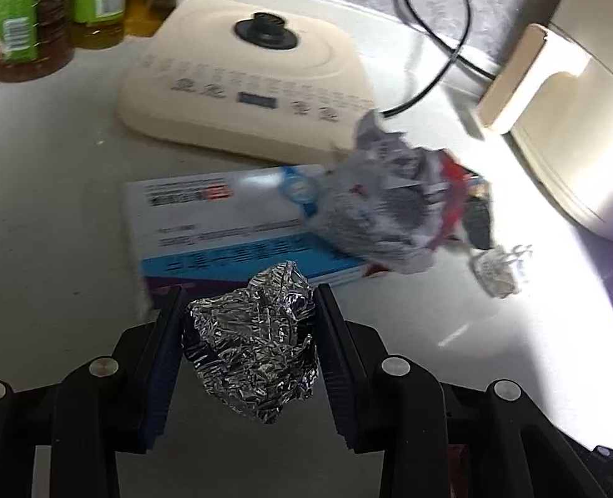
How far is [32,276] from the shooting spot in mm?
138

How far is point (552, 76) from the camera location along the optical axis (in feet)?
0.961

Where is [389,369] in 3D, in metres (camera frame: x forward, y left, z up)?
(0.082, -0.019, -0.027)

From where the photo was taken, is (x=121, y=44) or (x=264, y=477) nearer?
(x=264, y=477)

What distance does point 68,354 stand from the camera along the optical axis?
12.7 cm

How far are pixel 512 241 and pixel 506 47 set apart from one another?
0.942 feet

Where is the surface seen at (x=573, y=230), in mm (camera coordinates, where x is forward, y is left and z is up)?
(308, -261, 8)

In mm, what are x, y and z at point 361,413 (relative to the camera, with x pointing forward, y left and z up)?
(74, -12, -34)

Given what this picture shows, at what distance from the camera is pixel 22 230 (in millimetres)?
148

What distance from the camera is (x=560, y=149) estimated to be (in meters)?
0.295

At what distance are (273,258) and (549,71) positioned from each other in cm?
29.6

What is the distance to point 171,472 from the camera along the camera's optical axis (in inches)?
4.59

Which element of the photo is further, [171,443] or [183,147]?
[183,147]

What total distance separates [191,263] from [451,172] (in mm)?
111

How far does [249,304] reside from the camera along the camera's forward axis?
0.109 m

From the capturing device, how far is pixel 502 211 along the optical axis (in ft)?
0.924

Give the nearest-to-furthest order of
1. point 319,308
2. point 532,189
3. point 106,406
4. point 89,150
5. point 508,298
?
1. point 106,406
2. point 319,308
3. point 89,150
4. point 508,298
5. point 532,189

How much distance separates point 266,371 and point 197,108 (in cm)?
15.4

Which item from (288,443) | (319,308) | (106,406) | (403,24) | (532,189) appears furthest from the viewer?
(403,24)

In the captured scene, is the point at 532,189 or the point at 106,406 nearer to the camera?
the point at 106,406

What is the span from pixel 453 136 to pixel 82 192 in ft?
1.015

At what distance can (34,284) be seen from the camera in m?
0.137

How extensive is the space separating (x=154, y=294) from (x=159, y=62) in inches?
6.61
